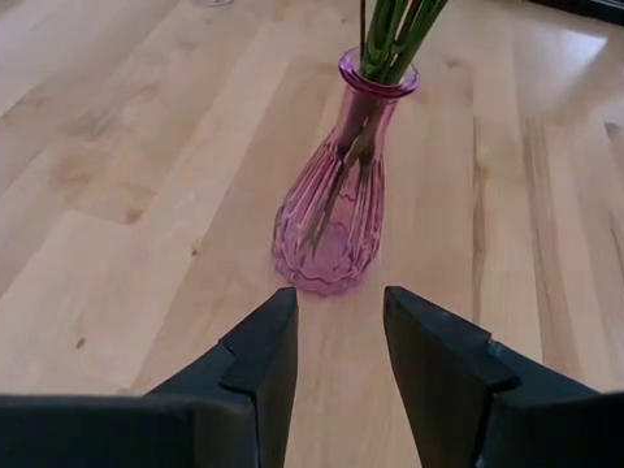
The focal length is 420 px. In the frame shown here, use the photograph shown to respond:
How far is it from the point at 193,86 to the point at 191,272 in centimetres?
19.7

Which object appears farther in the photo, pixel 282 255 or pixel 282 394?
pixel 282 255

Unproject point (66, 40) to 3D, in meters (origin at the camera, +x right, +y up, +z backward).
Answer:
(-0.234, 0.184, -0.393)

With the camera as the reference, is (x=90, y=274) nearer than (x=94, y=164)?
Yes

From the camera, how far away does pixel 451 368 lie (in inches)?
2.70

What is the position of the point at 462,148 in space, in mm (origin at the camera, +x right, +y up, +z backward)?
(138, 78, -391)

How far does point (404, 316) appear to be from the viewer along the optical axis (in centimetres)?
8.8

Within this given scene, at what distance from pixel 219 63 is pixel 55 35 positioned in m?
0.157

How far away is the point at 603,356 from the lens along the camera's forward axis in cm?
28.7

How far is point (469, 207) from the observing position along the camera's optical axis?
0.349 metres

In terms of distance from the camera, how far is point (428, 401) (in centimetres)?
7.8

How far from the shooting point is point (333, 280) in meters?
0.264

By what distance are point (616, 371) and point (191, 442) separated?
1.096 ft

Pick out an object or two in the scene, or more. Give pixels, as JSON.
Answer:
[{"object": "pink glass vase", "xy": [328, 222]}]

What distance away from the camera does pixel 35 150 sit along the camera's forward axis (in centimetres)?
31.2

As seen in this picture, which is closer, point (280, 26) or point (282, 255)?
point (282, 255)

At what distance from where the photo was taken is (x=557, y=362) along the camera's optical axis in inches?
10.98
